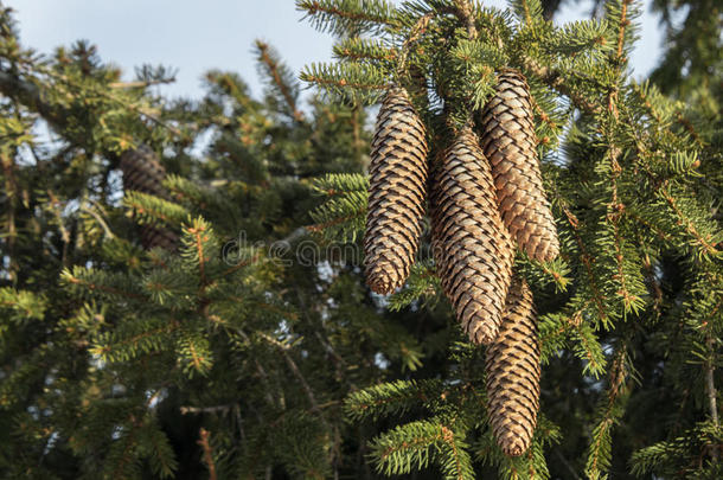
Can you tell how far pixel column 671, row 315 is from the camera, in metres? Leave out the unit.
0.710

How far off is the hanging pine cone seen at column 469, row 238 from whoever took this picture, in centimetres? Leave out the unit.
57.9

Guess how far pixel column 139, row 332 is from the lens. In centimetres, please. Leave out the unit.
78.5

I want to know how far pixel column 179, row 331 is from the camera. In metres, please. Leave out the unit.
0.799

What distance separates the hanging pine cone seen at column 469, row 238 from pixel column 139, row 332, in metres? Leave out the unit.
0.329

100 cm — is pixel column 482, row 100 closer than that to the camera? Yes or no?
yes

